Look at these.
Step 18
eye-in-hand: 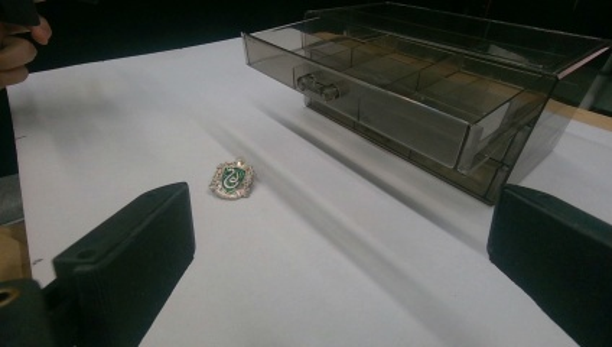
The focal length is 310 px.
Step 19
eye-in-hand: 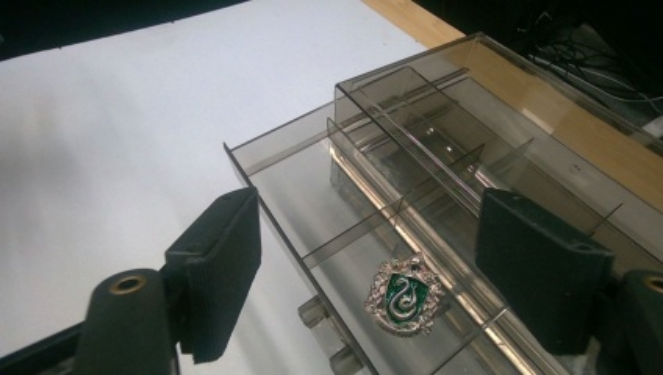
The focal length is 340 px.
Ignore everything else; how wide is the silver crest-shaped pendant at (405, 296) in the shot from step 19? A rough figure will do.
About 35 mm
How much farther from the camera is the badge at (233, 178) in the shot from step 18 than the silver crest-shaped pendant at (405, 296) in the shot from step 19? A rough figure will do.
95 mm
